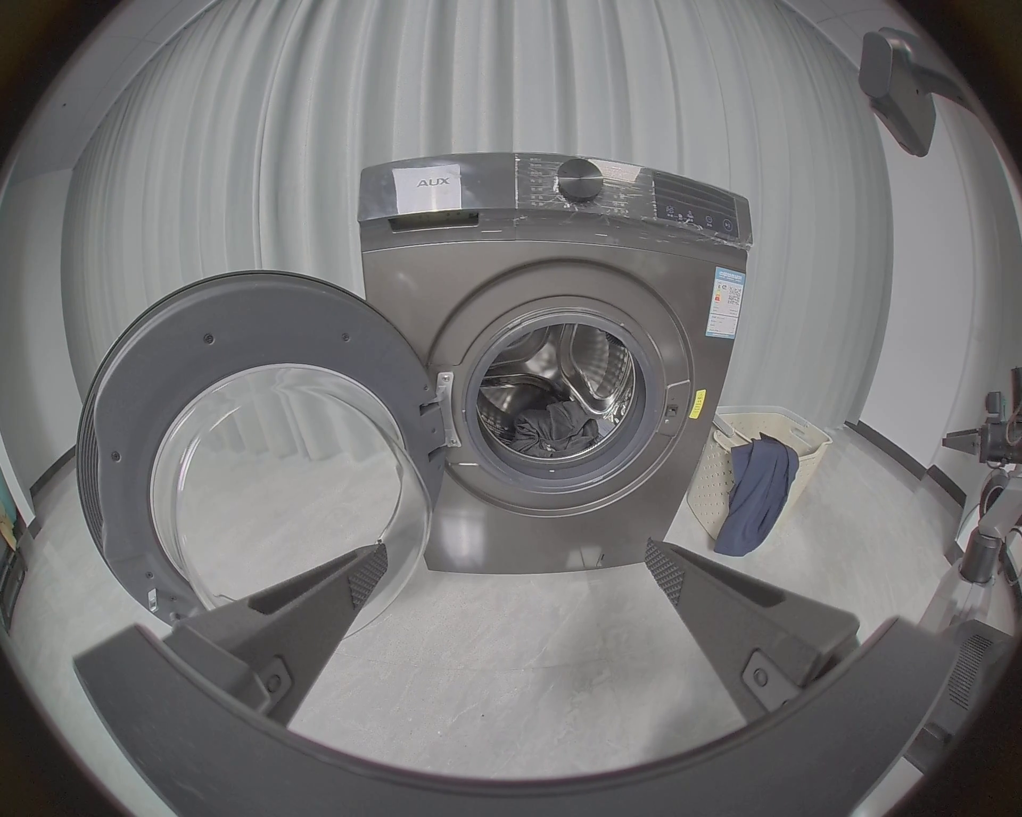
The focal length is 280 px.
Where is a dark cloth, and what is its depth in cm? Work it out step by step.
Position in the image: (555, 430)
Edges: (513, 437), (596, 421)
Size in the image = √((596 − 513)² + (437 − 421)²) = 85 px
True size ≈ 21.1 cm
Distance from the camera = focal length × true size / size in the image = 280 × 21.1 / 85 = 69.5 cm
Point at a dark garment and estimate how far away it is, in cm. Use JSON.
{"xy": [747, 515], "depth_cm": 52.5}
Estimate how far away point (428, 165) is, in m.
0.28
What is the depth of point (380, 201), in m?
0.29
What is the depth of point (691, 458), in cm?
48.0
